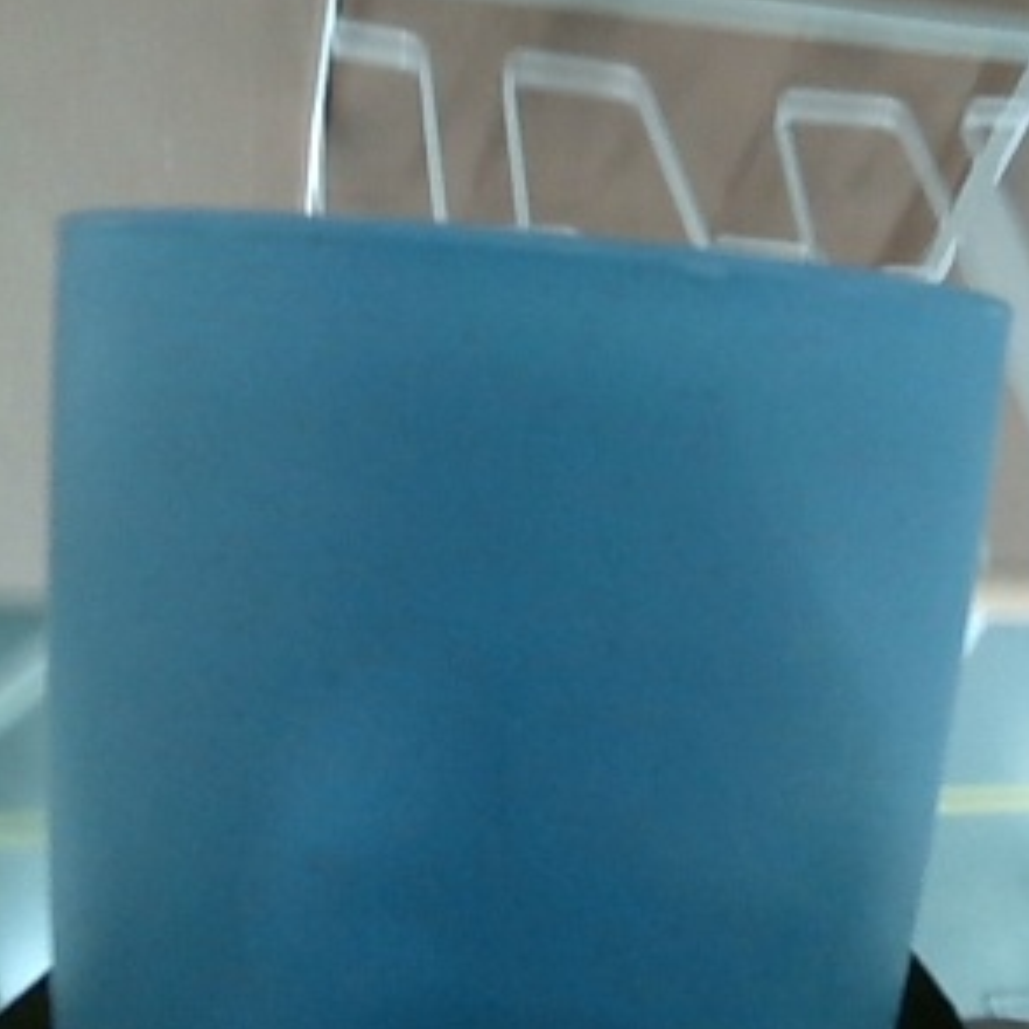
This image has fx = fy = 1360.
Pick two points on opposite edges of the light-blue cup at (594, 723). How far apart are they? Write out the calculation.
Physical span ≈ 6.2 cm
Opposite edges: (50, 713), (946, 731)
Apparent span = √((946 − 50)² + (731 − 713)²) = 896 px
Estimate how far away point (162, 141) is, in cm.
41.5
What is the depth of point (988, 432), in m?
0.10
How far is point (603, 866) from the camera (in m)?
0.08
